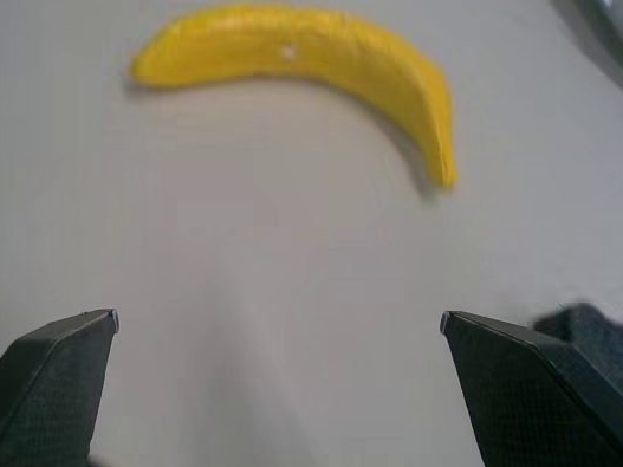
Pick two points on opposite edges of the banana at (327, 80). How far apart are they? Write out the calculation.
True size ~ 13.5 cm
Edge pixels: (168, 25), (452, 124)
Apparent size = sqrt((452 - 168)**2 + (124 - 25)**2) = 301 px
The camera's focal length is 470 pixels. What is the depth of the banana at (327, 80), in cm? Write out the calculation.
Depth = focal length * true size / apparent size = 470 * 13.5 / 301 = 21.1 cm
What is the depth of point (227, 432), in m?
0.151
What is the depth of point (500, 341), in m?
0.080
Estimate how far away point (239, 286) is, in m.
0.179
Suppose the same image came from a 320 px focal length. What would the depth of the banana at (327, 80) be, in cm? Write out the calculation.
Depth = focal length * true size / apparent size = 320 * 13.5 / 301 = 14.4 cm
